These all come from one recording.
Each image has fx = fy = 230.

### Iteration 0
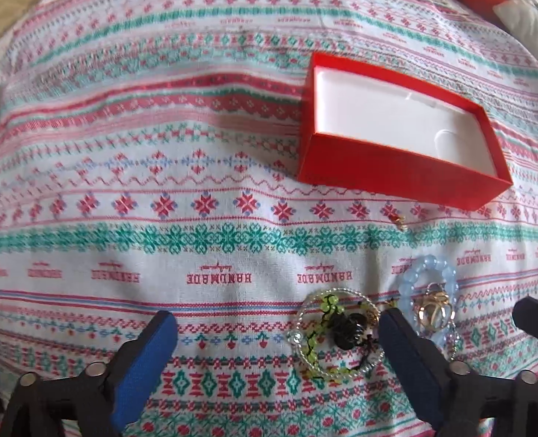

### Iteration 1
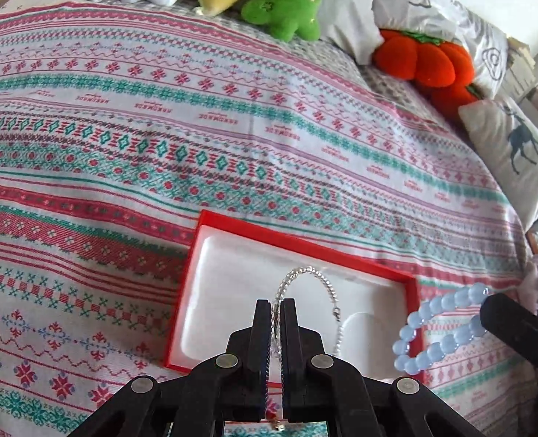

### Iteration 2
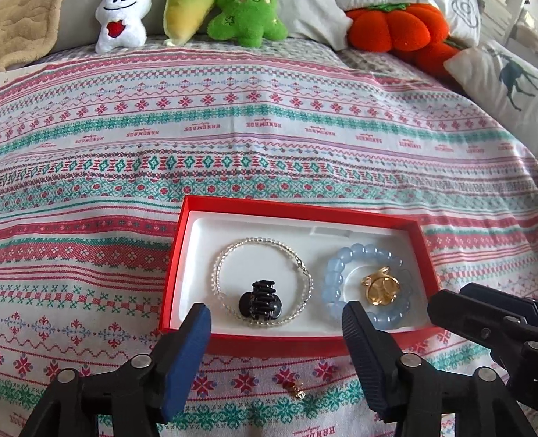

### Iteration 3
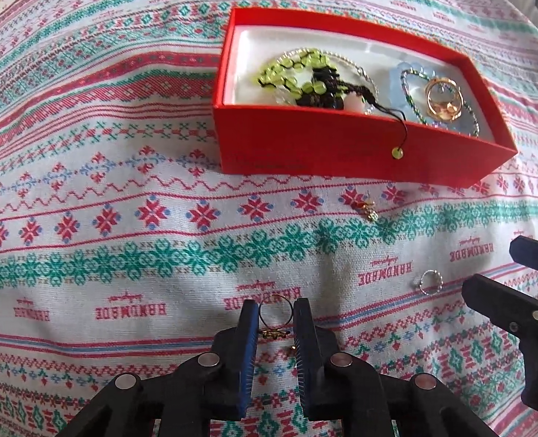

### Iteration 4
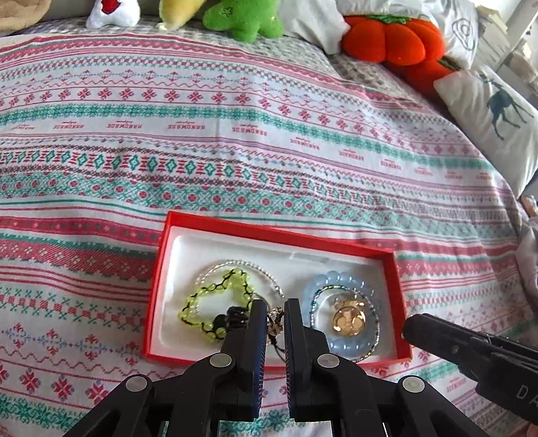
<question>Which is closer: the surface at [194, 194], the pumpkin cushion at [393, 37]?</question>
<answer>I'd say the surface at [194, 194].</answer>
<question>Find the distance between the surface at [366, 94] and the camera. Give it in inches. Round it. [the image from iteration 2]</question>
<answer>Approximately 16 inches.</answer>
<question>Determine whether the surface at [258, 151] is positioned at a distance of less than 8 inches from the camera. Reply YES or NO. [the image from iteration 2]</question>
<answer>NO.</answer>
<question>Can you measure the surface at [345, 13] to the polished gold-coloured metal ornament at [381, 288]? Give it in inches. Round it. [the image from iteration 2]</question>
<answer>It's about 33 inches.</answer>
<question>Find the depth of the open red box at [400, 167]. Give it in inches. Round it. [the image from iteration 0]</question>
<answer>Maybe 7 inches.</answer>
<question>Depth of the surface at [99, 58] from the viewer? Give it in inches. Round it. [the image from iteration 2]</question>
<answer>Roughly 14 inches.</answer>
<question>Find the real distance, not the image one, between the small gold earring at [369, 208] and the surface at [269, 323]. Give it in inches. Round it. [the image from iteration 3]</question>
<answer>They're about 4 inches apart.</answer>
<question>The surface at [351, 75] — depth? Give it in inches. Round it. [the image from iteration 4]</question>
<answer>The surface at [351, 75] sits about 25 inches away.</answer>
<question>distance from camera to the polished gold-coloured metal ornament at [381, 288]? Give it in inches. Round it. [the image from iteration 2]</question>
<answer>7 inches or so.</answer>
